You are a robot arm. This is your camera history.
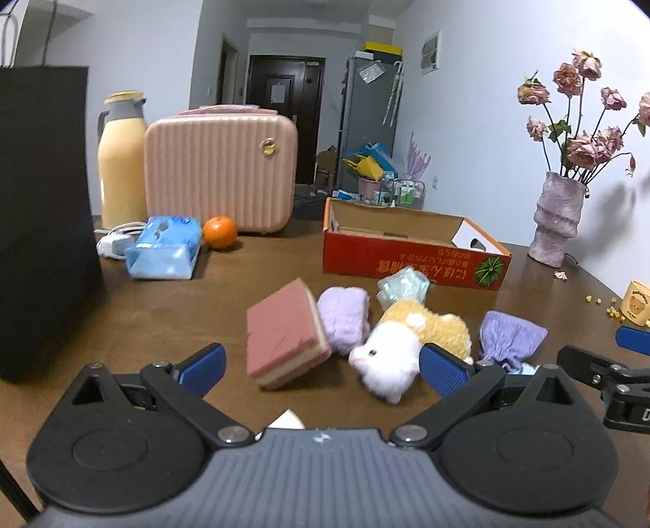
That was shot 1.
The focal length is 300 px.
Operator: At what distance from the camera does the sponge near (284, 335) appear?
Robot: Roughly 25.7 centimetres.
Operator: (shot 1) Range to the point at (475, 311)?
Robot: Around 41.5 centimetres.
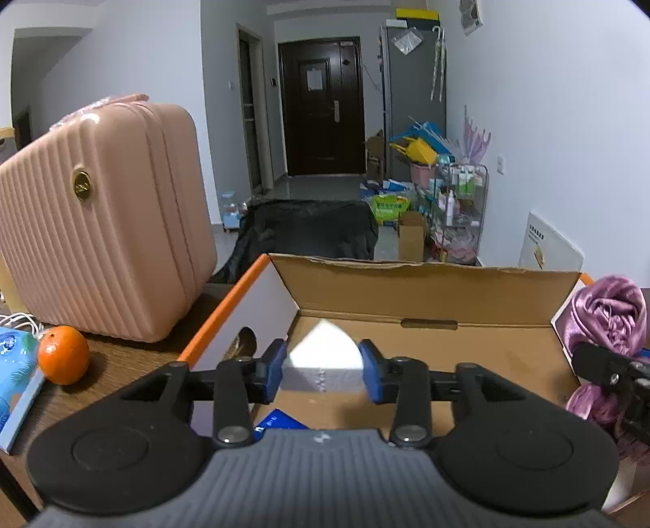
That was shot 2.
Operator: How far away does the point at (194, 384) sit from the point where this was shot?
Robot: About 9.0 centimetres.
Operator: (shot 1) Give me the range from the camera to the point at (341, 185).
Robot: Around 310.3 centimetres.
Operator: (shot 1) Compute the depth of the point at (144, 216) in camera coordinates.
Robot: Around 57.3 centimetres.
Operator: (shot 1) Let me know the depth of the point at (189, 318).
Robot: It's 33.8 centimetres away.
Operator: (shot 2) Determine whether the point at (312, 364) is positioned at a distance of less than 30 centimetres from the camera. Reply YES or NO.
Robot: YES
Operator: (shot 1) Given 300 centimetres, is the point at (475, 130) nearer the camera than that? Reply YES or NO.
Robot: YES
